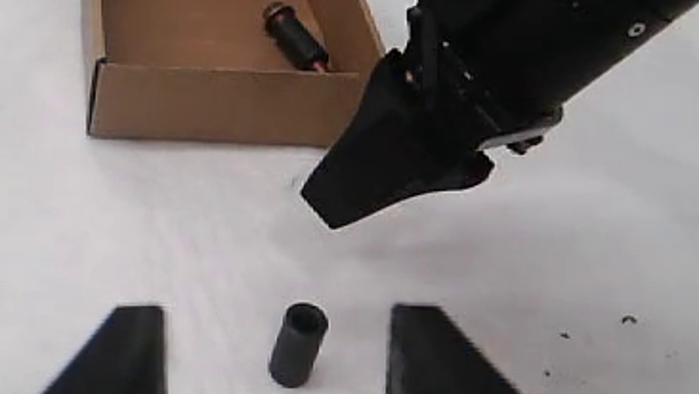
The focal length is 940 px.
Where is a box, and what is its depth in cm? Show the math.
Location: (212, 102)
Edges: (83, 14), (377, 28)
Size in pixels = sqrt((377 - 83)^2 + (28 - 14)^2) = 294 px
Actual size: about 15.5 cm
Distance from the camera = focal length * actual size / size in pixels = 940 * 15.5 / 294 = 49.6 cm
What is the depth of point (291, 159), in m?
0.487
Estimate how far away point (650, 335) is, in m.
0.454
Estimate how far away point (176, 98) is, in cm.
45.7
